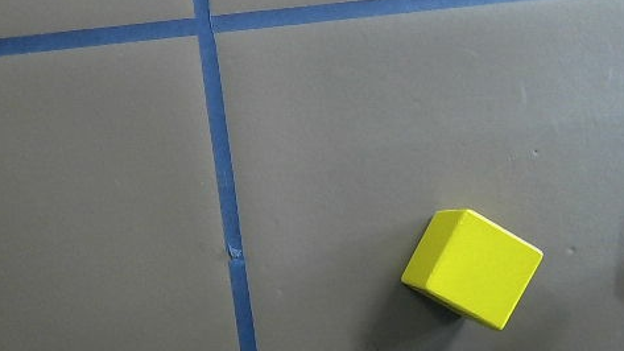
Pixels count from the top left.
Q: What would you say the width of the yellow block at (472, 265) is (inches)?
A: My estimate is 2.4 inches.
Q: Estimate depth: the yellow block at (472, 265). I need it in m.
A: Depth: 0.322 meters.
